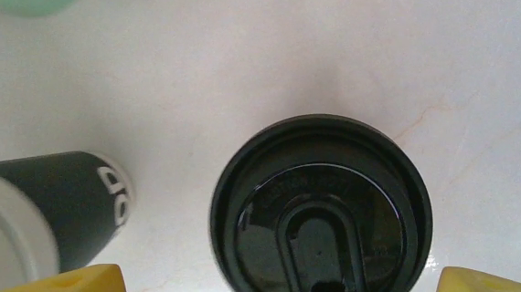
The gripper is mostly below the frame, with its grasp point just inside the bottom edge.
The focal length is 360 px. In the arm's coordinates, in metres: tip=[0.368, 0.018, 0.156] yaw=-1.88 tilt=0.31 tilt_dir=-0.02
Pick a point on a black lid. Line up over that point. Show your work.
Black lid: at (321, 224)
Where the gripper would land: (289, 232)
Offset right in the picture ≈ 0.011 m
Offset up in the picture ≈ 0.004 m
Picture right, in the arm's axes = (cos(yaw), sin(yaw)) = (cos(-1.88), sin(-1.88)) = (-0.304, -0.953)
Picture up, in the arm's axes = (-sin(yaw), cos(yaw)) = (0.953, -0.304)
Move = offset right * picture right + offset up * picture up = 0.011 * (-0.304, -0.953) + 0.004 * (0.953, -0.304) = (0.000, -0.012) m
Target = tip + move = (0.368, 0.018) + (0.000, -0.012) = (0.368, 0.006) m
Distance to move = sqrt(0.000^2 + (-0.012)^2) = 0.012 m
Lined up already (within 0.02 m)? 0.012 < 0.02, so yes
